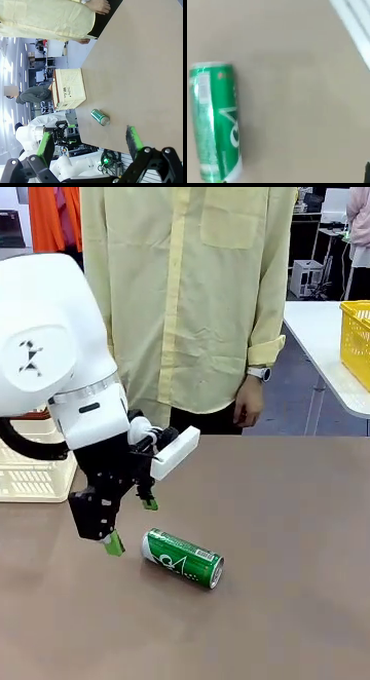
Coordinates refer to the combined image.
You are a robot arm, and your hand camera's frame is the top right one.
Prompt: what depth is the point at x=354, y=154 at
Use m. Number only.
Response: 0.30

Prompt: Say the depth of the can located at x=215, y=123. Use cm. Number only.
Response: 25

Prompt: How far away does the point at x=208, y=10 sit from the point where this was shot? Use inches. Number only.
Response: 12

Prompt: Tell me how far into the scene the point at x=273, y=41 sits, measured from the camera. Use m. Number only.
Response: 0.30

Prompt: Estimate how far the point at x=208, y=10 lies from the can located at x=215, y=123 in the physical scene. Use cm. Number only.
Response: 15

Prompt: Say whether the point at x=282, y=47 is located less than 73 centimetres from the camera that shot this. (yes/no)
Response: Yes.

